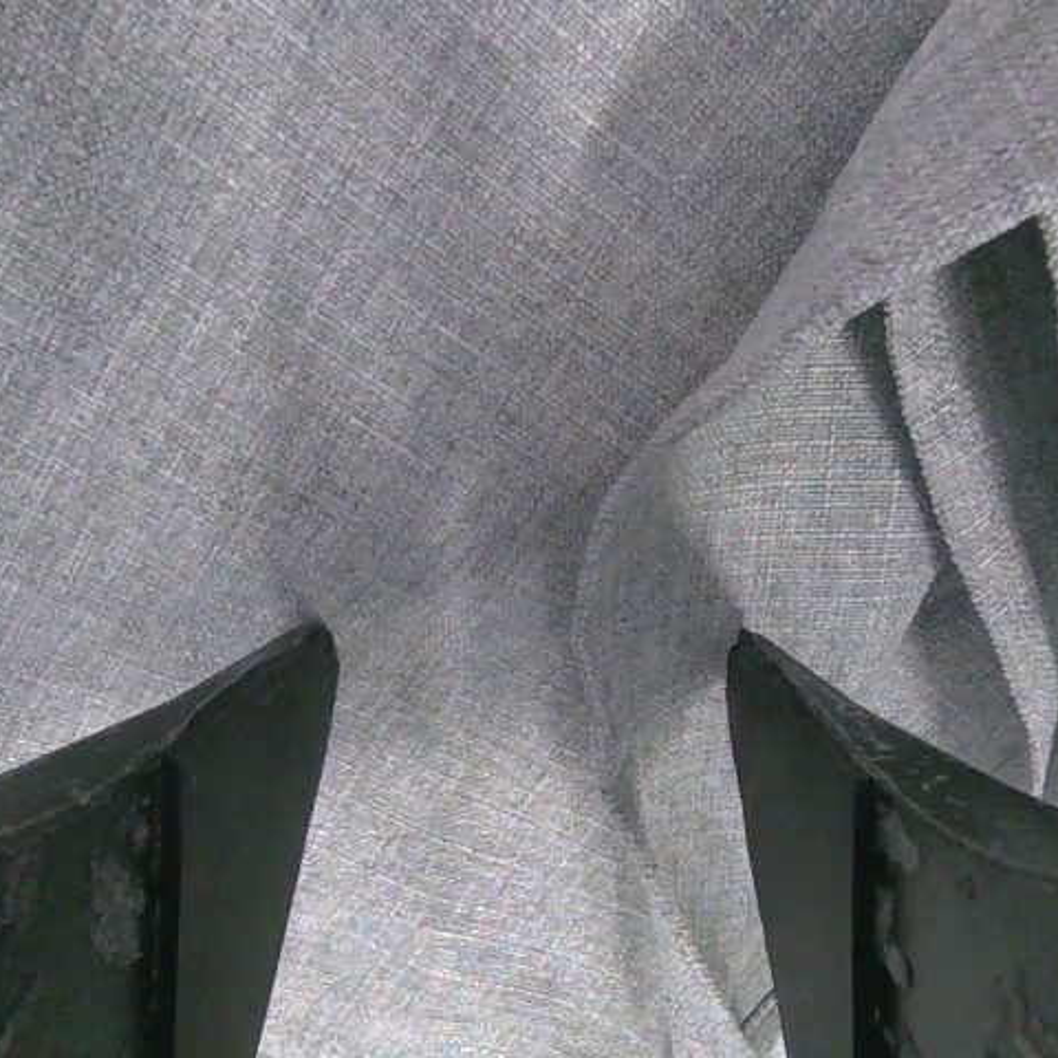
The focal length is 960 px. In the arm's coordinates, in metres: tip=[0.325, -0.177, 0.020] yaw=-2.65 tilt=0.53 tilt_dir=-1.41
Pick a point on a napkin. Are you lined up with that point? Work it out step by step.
Napkin: at (184, 329)
Where the gripper would land: (517, 623)
Offset right in the picture ≈ -0.045 m
Offset up in the picture ≈ 0.050 m
Picture right, in the arm's axes = (cos(yaw), sin(yaw)) = (cos(-2.65), sin(-2.65)) = (-0.882, -0.472)
Picture up, in the arm's axes = (-sin(yaw), cos(yaw)) = (0.472, -0.882)
Move = offset right × picture right + offset up × picture up = -0.045 × (-0.882, -0.472) + 0.050 × (0.472, -0.882) = (0.063, -0.023) m
Goal = tip + move = (0.325, -0.177) + (0.063, -0.023) = (0.388, -0.200) m
Distance to move = √(0.063² + (-0.023)²) = 0.067 m
Lined up (within 0.02 m)? 0.067 ≥ 0.02, so no
